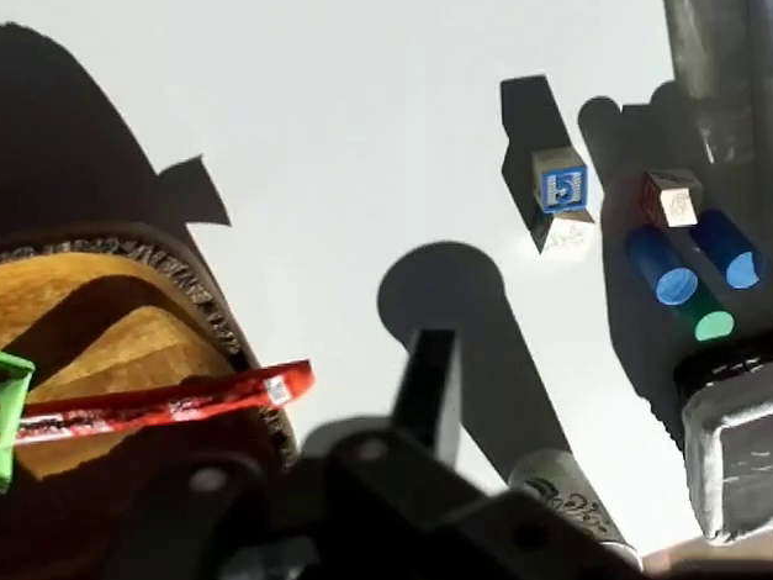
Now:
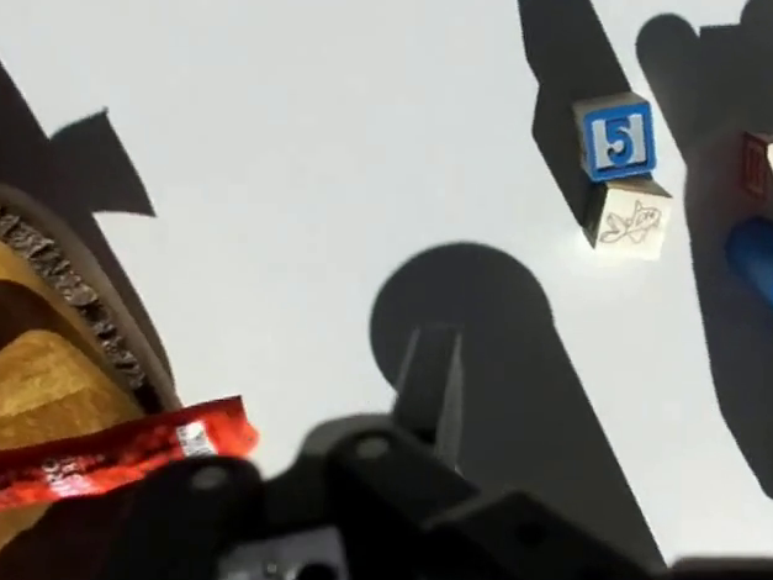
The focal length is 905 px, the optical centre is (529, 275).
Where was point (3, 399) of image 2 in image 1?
[119, 351]
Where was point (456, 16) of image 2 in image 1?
[456, 96]
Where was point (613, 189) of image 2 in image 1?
[557, 218]
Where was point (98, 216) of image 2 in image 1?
[189, 226]
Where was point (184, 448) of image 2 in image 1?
[268, 393]
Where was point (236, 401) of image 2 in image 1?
[305, 363]
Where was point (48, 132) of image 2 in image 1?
[157, 171]
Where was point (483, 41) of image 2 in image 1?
[473, 113]
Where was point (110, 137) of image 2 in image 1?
[203, 175]
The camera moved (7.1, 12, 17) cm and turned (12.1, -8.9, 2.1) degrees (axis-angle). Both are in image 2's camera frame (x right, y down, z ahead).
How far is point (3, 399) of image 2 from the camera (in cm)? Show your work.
Same point in image 1: (119, 351)
Lens distortion: small
Without the rotation = (119, 351) rotated by (-12.1, 8.9, -2.1) degrees = (272, 553)
Disparity in x = 272 - 3 = 269 px
Pixels from centre = 272 - 529 = -257 px
Depth = (focal length * move right - pixels from centre * move ahead) / disparity = (905 * 7.1 - (-257) * 17) / 269 = (6425.5 - (-4369)) / 269 = 10794.5 / 269 = 40.1 cm
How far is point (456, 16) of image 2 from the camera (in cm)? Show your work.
Same point in image 1: (456, 96)
Lens distortion: small
Without the rotation = (456, 96) rotated by (-12.1, 8.9, -2.1) degrees = (594, 290)
Disparity in y = 290 - 16 = 274 px
Pixels from centre = 290 - 275 = 15 px
Depth = (focal length * move down - pixels from centre * move ahead) / disparity = (905 * 12 - 15 * 17) / 274 = (10860 - 255) / 274 = 10605 / 274 = 38.7 cm
